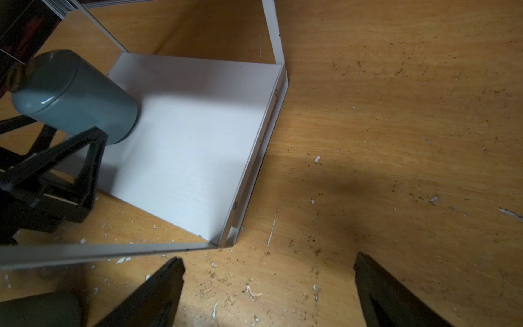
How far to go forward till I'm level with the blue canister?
0.110 metres
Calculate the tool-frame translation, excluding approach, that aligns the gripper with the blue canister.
0.185 metres left; 0.066 metres up
